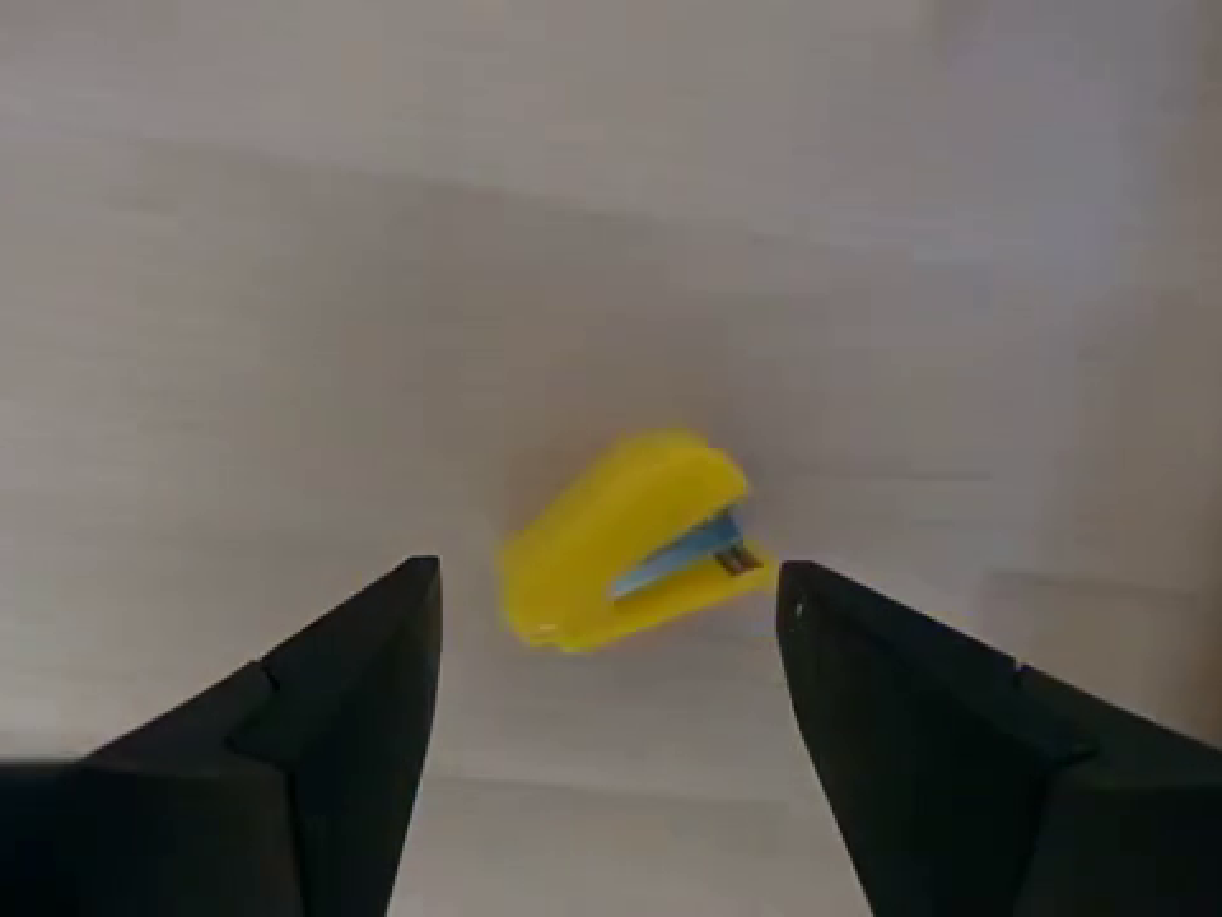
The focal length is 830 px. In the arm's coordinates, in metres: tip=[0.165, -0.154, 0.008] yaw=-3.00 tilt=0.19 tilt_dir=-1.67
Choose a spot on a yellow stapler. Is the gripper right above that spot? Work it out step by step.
Yellow stapler: at (622, 541)
Going straight down, the gripper lands at: (612, 572)
Offset right in the image: about 0.002 m
Offset up in the image: about 0.005 m
Image right, in the arm's axes = (cos(yaw), sin(yaw)) = (cos(-3.00), sin(-3.00)) = (-0.990, -0.141)
Image up, in the arm's axes = (-sin(yaw), cos(yaw)) = (0.141, -0.990)
Move = offset right * image right + offset up * image up = 0.002 * (-0.990, -0.141) + 0.005 * (0.141, -0.990) = (-0.001, -0.005) m
New position = tip + move = (0.165, -0.154) + (-0.001, -0.005) = (0.164, -0.159) m
Length of the move = sqrt((-0.001)^2 + (-0.005)^2) = 0.005 m
Lined up (within 0.02 m)? 0.005 < 0.02, so yes
